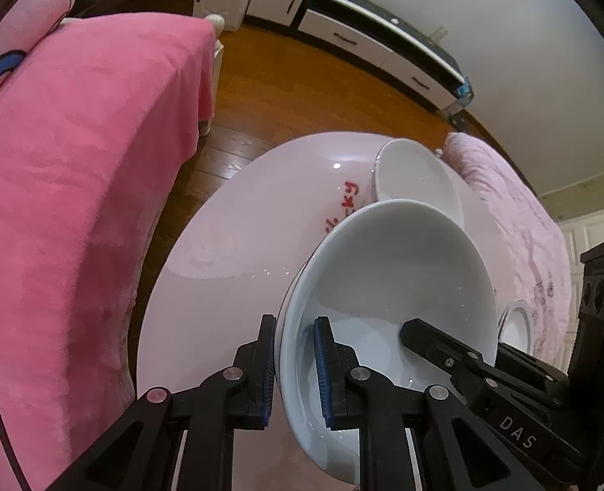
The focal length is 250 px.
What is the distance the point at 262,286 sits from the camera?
17.8 cm

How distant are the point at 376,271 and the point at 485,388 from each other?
3.68 inches

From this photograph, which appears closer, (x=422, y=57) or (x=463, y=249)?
(x=463, y=249)

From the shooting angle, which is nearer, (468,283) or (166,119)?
(468,283)

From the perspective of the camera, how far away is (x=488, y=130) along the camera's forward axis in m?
1.623

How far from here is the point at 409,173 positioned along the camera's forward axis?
196mm

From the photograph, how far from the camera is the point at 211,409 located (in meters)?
0.057

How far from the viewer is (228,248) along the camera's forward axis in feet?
0.565

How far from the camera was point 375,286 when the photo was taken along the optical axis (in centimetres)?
15.1

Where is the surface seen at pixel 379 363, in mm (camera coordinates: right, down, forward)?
(52, 77, 151)

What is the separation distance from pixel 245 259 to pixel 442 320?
143mm

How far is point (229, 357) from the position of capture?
0.527 ft

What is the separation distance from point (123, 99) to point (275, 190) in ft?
1.041

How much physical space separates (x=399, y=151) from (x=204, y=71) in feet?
1.534

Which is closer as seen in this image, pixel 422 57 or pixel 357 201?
pixel 357 201

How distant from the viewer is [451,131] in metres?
1.463

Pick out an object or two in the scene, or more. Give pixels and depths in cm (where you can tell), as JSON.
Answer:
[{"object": "pale pink padded chair", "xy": [512, 218], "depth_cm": 59.6}, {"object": "pink sofa", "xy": [66, 177]}, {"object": "pink round table", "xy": [244, 235], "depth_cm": 17.8}]

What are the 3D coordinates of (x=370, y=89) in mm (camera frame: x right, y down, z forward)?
(392, -889, 1224)
